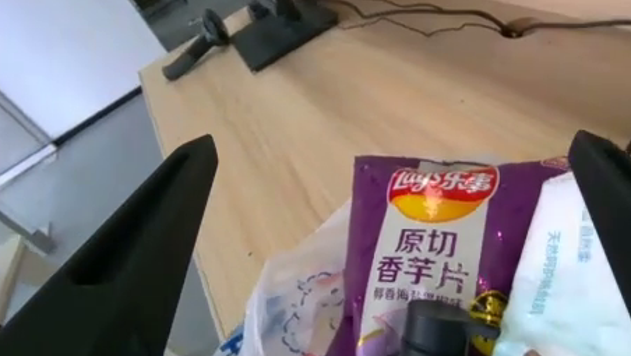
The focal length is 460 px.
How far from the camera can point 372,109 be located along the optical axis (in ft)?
1.84

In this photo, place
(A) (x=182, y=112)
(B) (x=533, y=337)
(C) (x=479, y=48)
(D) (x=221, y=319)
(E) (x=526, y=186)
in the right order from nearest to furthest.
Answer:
1. (B) (x=533, y=337)
2. (E) (x=526, y=186)
3. (D) (x=221, y=319)
4. (C) (x=479, y=48)
5. (A) (x=182, y=112)

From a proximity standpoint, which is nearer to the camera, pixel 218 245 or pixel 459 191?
pixel 459 191

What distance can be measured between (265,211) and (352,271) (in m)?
0.23

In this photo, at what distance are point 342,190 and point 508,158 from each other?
169 millimetres

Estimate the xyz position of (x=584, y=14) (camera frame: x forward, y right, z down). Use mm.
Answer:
(479, 305, -186)

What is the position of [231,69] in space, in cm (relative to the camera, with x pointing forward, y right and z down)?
(82.5, -14.7, -19.4)

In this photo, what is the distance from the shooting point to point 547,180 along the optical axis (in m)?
0.26

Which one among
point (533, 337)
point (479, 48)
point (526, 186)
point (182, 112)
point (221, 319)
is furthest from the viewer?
point (182, 112)

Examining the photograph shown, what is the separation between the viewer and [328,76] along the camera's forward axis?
2.183 feet

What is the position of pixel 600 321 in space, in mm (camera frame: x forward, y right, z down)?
(178, 119, 60)

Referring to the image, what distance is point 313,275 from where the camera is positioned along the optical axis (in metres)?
0.35

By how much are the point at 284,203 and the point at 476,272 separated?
0.28 metres

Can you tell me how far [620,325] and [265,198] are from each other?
385mm

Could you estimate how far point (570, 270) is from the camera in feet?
0.67

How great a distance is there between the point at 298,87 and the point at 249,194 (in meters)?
0.22

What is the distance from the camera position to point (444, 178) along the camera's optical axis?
11.14 inches

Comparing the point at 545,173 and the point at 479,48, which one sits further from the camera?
the point at 479,48

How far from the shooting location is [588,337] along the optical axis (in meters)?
0.18

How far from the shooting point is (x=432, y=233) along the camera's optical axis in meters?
0.26

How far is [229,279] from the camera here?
44.8 cm

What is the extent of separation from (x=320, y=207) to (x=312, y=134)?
0.13 metres
